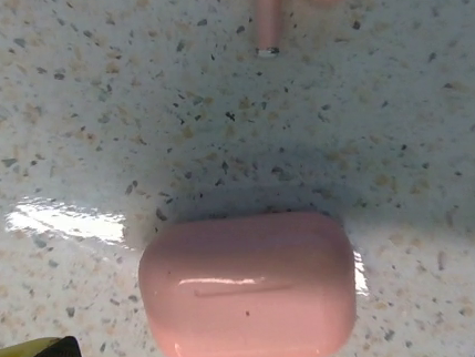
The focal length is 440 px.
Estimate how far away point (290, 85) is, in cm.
11.6
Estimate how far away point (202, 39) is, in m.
0.113
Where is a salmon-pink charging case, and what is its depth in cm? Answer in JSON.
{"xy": [254, 291], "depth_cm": 11.7}
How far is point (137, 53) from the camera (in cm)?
11.4
